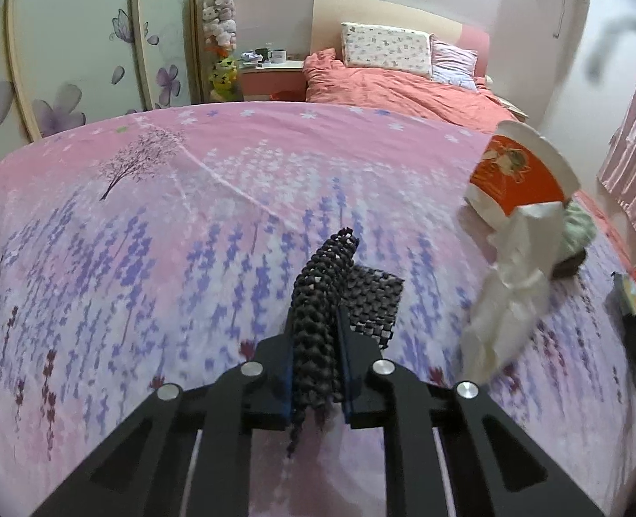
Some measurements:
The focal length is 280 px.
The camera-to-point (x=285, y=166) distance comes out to 23 centimetres.
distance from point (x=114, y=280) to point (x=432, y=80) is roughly 207 centimetres
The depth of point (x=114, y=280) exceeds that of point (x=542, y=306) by 3 centimetres.
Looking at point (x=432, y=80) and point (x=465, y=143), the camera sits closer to point (x=465, y=143).
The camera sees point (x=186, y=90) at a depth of 150 centimetres.
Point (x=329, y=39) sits 144 centimetres from the camera.
